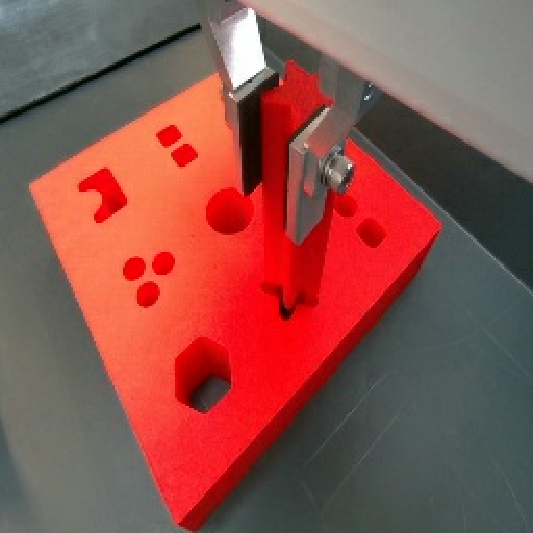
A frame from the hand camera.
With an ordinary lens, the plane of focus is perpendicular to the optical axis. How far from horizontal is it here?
Approximately 34 degrees.
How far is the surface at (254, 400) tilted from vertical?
Approximately 89 degrees.
